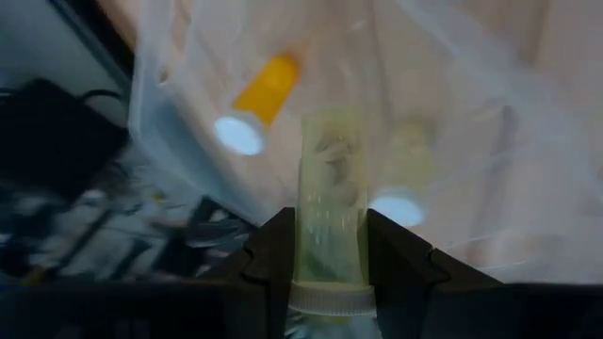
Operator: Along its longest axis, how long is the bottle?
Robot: 66 mm
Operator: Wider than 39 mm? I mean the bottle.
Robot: no
